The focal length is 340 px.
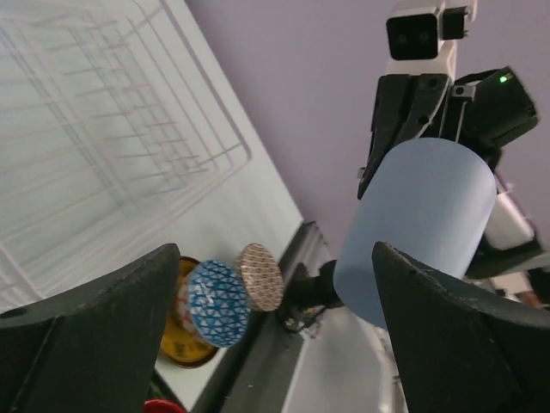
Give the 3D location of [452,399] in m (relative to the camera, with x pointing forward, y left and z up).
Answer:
(0.081, -0.043, -0.046)

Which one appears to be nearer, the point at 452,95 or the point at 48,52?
the point at 452,95

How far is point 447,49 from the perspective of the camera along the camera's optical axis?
0.276 metres

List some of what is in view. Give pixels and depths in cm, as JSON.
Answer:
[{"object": "rack", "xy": [103, 129], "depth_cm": 47.1}, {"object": "cup", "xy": [421, 224], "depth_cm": 17.4}]

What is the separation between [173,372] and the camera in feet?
1.381

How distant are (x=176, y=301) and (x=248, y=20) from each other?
0.730 meters

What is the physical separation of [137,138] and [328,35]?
0.544 metres

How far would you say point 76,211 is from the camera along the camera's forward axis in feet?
1.286

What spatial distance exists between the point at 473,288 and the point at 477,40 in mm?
786

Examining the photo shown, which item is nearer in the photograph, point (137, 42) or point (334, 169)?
point (137, 42)

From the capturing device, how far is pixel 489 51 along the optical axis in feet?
2.246

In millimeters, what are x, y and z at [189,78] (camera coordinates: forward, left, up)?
(715, 189, 279)

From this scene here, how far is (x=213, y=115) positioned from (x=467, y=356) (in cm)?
73.7

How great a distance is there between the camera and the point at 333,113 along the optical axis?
87.5cm

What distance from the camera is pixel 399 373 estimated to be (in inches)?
4.53

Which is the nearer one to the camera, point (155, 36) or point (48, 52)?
point (48, 52)

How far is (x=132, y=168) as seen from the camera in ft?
1.614

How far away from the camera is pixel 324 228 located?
100.9 centimetres
